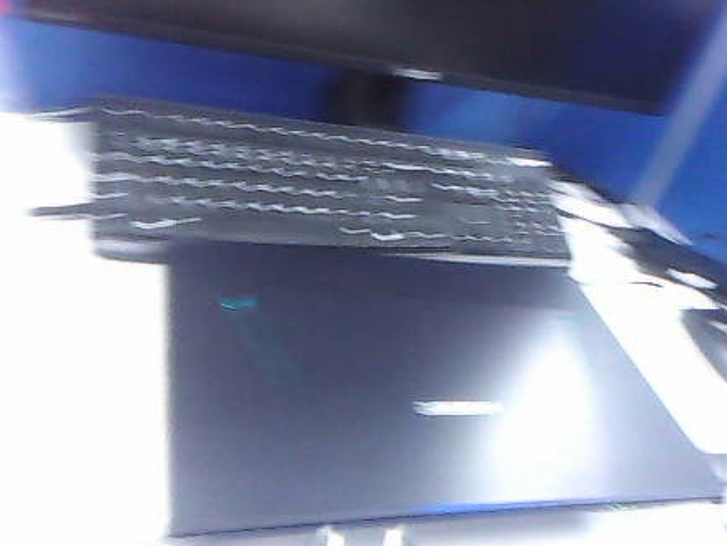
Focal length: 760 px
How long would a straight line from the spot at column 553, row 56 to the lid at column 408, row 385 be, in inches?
about 14.5 inches
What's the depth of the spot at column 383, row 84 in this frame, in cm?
about 70.9 centimetres
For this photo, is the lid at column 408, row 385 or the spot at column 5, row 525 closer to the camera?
the spot at column 5, row 525
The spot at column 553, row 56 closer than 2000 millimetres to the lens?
yes
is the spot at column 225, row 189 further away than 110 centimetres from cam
no
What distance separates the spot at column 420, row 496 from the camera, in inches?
about 16.6 inches
